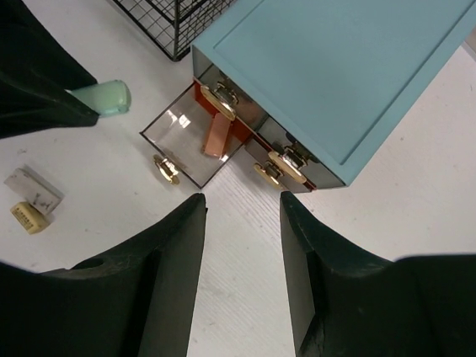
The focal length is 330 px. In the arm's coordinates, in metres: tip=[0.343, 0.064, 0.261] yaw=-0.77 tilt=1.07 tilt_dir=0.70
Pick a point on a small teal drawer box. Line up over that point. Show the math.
Small teal drawer box: pixel (335, 41)
Where the gripper would land: (212, 213)
Offset right in the image ≈ 0.089 m
Offset up in the image ≈ 0.135 m
Image right, in the arm's axes = (cos(yaw), sin(yaw)) = (cos(-0.77), sin(-0.77)) = (0.718, -0.696)
Image up, in the arm's axes = (-sin(yaw), cos(yaw)) = (0.696, 0.718)
Move = offset right * image right + offset up * image up = 0.089 * (0.718, -0.696) + 0.135 * (0.696, 0.718) = (0.158, 0.035) m
Goal = tip + move = (0.343, 0.064) + (0.158, 0.035) = (0.501, 0.099) m
Length of the move = sqrt(0.158^2 + 0.035^2) = 0.162 m
Lined up to begin with (within 0.02 m)? 0.162 >= 0.02, so no
